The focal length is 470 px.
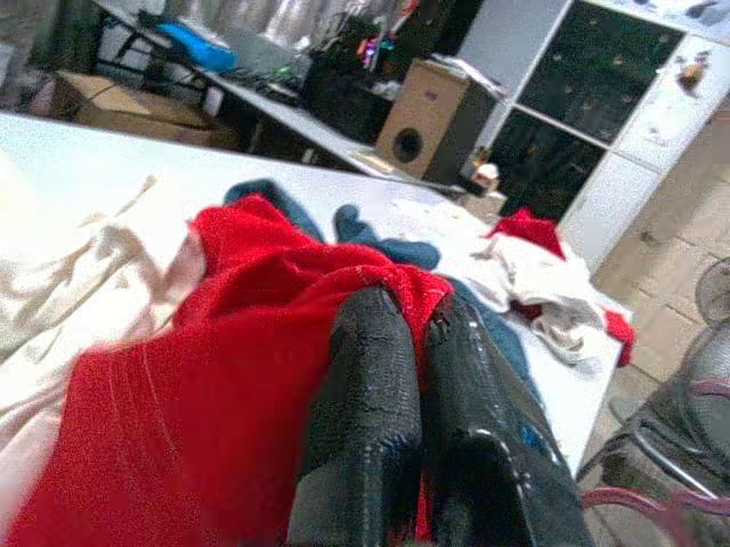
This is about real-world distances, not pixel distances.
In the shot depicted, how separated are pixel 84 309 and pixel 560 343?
0.608m

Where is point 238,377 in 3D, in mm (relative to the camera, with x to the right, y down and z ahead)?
(-30, 24, 108)

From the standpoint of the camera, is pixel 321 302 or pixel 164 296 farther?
pixel 164 296

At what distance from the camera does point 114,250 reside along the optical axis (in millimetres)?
245

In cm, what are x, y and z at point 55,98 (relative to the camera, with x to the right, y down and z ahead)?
(-80.1, -45.6, 118.3)

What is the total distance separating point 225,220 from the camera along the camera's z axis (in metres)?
0.276

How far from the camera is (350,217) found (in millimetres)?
487

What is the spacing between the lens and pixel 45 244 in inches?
9.31

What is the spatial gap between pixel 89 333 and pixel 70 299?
2.4cm

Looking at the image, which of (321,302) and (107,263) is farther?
(107,263)

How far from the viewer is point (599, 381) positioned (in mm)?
633

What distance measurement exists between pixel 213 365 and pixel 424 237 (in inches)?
24.50

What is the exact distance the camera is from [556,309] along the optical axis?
71.4 centimetres

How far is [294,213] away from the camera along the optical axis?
44.4 cm

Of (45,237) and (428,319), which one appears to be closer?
(428,319)

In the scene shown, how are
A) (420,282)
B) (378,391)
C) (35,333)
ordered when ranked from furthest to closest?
(35,333) → (420,282) → (378,391)

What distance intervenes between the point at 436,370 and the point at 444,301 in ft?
0.057

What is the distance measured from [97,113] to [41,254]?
3.826ft

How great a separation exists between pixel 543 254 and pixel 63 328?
27.64 inches

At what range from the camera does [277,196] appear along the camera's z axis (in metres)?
0.441

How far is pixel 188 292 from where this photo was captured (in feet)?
0.816

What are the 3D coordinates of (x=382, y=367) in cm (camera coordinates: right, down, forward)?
(0.2, 1.3, 6.6)

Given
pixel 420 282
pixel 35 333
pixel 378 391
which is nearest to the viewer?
pixel 378 391
